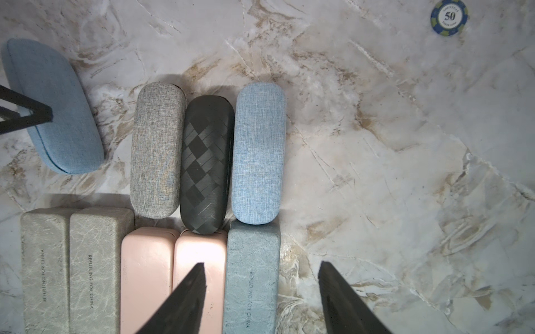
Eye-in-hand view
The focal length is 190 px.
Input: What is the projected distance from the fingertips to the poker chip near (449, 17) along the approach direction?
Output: 21.8 cm
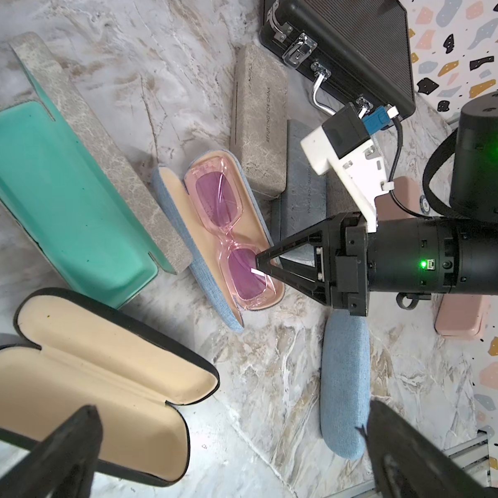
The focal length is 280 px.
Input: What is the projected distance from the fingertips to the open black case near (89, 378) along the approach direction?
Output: 9.6 cm
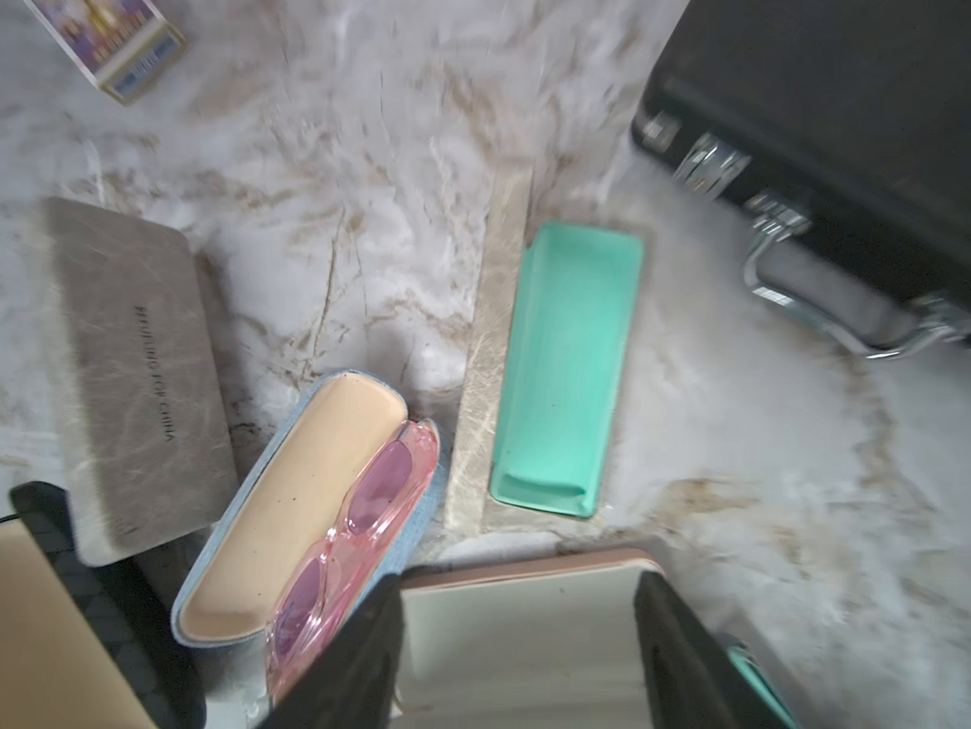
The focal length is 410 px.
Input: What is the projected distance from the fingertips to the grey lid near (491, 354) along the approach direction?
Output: 10.1 cm
